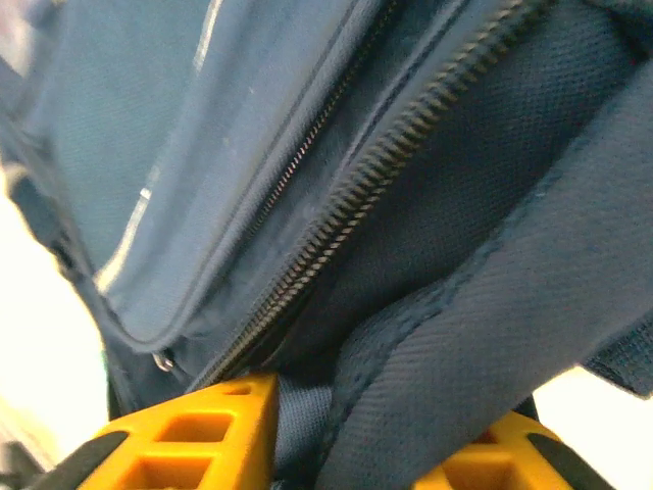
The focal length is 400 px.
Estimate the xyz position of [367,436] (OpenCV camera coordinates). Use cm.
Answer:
(0.6, 2.9, 6.0)

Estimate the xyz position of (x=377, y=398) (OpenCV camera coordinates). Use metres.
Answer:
(0.007, 0.023, 0.060)

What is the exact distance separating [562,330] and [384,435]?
0.030m

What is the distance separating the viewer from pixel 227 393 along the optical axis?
0.255ft

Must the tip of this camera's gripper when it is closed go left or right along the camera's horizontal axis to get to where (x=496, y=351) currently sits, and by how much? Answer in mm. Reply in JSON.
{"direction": "right", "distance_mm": 23}

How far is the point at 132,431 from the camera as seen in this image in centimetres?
6.4

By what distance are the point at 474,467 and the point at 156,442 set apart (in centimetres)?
4.9

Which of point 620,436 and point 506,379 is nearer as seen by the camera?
point 506,379

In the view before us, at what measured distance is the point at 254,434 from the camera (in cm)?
6.5

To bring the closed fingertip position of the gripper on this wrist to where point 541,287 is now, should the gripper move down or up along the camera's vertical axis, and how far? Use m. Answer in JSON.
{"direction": "up", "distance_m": 0.030}

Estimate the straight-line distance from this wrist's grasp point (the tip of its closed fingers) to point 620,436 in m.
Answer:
0.099

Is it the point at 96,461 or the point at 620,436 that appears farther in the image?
the point at 620,436

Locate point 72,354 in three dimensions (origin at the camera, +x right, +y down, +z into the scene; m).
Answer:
(-0.231, 0.100, 0.357)

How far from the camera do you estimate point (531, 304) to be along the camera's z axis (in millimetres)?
55

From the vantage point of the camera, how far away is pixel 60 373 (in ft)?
1.237

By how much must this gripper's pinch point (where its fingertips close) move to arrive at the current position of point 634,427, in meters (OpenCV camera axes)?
(0.094, 0.021, 0.029)

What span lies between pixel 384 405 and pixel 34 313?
0.464m

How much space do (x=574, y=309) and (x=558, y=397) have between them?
10.0 cm

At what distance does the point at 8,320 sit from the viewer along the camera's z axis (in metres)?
0.446

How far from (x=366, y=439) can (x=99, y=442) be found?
0.136 ft

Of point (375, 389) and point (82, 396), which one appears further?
point (82, 396)

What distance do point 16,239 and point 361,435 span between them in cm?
48.5

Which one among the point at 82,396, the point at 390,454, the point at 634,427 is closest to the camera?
the point at 390,454

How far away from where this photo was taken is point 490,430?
0.065m

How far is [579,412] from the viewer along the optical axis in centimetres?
13.0

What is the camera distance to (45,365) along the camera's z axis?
39.7 centimetres

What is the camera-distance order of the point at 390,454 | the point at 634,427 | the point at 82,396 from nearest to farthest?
1. the point at 390,454
2. the point at 634,427
3. the point at 82,396
